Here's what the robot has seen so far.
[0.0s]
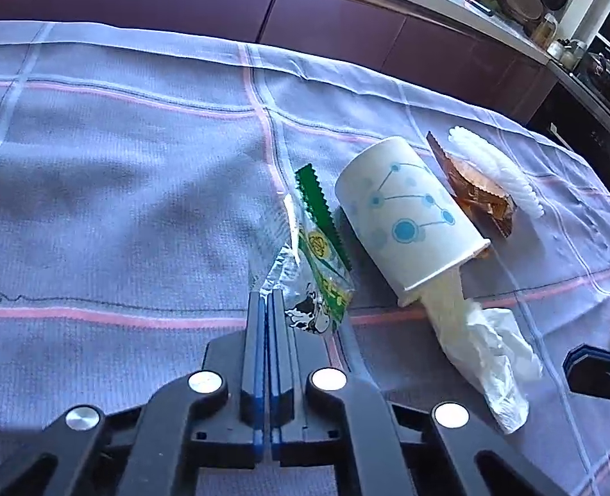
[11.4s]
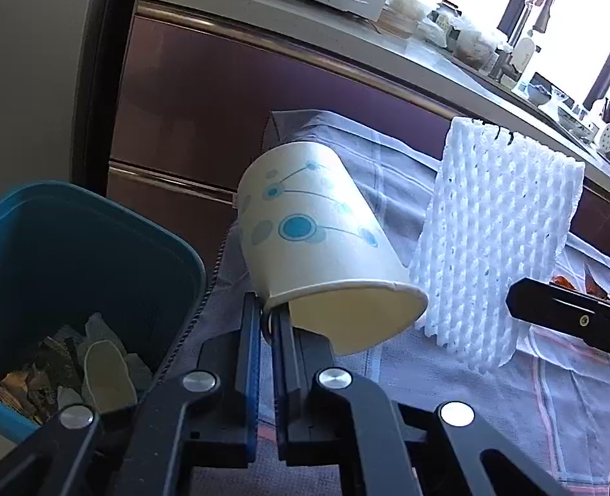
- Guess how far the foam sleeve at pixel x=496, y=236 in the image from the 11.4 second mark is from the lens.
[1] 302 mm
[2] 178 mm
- [2]
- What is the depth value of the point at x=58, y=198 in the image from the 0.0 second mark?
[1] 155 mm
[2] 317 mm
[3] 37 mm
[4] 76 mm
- [1]
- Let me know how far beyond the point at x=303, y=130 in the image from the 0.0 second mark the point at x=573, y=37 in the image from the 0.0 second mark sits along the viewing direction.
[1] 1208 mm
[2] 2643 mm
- [1]
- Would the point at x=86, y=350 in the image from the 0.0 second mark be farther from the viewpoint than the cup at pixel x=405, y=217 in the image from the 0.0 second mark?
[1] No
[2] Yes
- [1]
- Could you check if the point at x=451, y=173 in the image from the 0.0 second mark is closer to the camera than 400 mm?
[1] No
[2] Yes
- [2]
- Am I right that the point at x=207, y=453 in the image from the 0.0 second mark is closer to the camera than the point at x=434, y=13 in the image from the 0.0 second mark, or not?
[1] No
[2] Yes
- [2]
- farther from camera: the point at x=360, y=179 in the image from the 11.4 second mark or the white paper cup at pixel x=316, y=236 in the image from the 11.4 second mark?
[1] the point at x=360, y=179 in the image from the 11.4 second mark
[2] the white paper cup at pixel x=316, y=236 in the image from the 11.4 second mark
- [1]
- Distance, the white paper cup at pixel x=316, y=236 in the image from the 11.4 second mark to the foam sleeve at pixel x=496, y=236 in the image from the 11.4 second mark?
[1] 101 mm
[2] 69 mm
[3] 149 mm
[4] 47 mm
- [1]
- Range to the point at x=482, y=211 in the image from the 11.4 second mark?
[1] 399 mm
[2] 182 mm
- [2]
